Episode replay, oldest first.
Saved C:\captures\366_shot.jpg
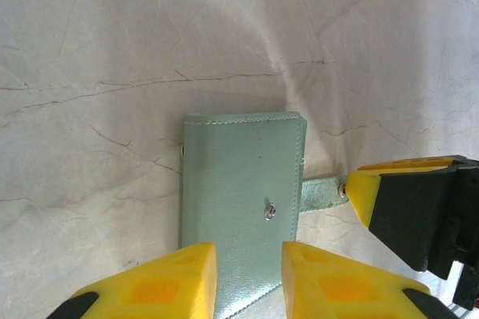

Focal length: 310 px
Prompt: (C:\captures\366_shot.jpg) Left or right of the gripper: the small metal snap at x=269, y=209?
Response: Right.

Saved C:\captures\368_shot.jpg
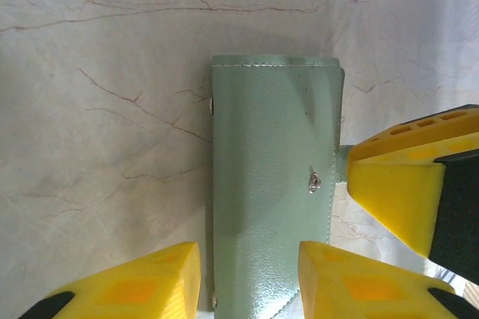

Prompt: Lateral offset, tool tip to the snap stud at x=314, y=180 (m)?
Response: Right: 0.028 meters.

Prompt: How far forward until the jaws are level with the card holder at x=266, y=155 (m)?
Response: Approx. 0.029 meters.

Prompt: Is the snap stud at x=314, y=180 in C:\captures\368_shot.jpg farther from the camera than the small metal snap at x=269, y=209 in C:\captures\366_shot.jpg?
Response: Nope.

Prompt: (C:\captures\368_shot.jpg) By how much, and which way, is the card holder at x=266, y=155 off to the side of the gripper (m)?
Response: Right: 0.007 meters.

